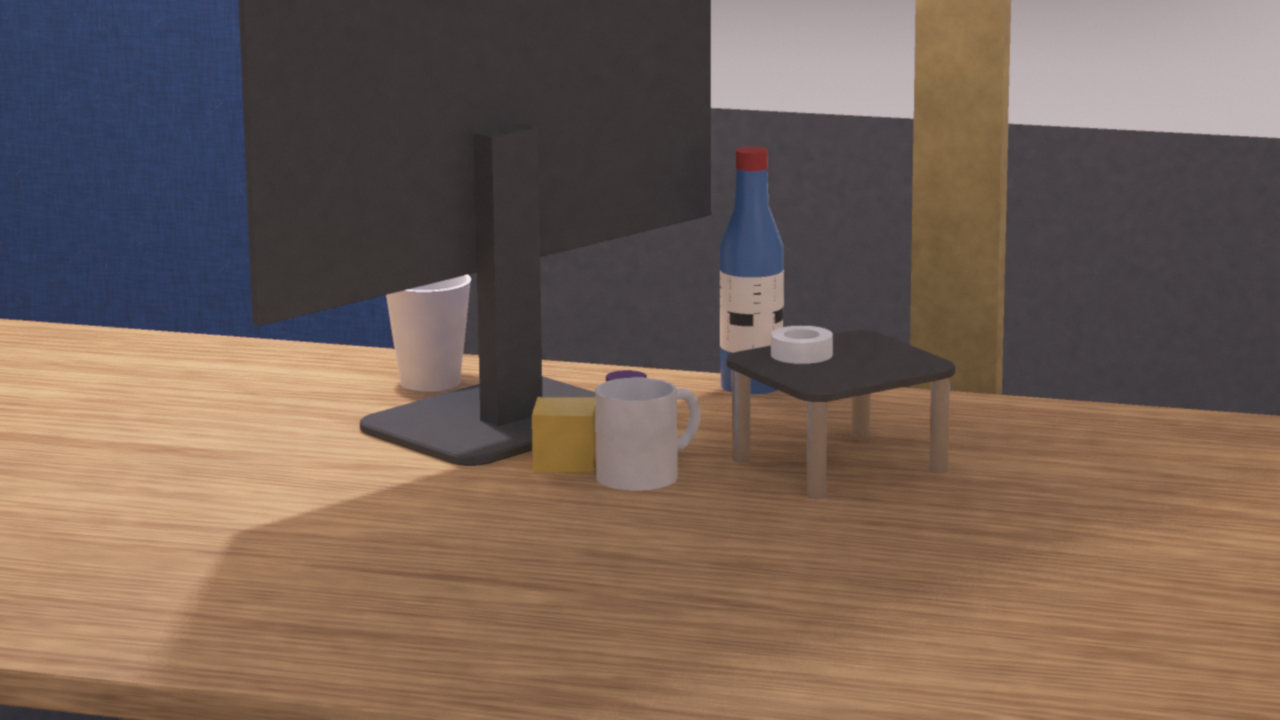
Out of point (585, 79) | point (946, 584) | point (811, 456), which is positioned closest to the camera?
point (946, 584)

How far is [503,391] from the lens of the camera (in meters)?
3.002

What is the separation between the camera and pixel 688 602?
8.519ft

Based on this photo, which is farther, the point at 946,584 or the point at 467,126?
the point at 467,126

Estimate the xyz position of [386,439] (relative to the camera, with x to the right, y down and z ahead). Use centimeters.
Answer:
(-23.1, 7.2, 299.6)

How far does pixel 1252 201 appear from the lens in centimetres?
679.3

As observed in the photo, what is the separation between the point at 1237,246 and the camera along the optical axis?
253.63 inches

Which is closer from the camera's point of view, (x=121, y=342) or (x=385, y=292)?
(x=385, y=292)

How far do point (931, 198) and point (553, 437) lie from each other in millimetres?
1701

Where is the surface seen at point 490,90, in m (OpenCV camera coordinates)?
(-0.134, -0.242, 2.953)

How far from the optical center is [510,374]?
300.4 cm

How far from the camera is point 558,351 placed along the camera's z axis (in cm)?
578.3

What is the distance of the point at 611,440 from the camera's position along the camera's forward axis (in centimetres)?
285.5

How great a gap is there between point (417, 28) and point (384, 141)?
0.103 metres

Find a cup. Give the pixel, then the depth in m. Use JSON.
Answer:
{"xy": [430, 333], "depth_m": 3.123}

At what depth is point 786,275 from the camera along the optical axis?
6.262m

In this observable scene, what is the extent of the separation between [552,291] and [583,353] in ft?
1.371

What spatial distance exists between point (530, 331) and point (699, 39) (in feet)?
1.112
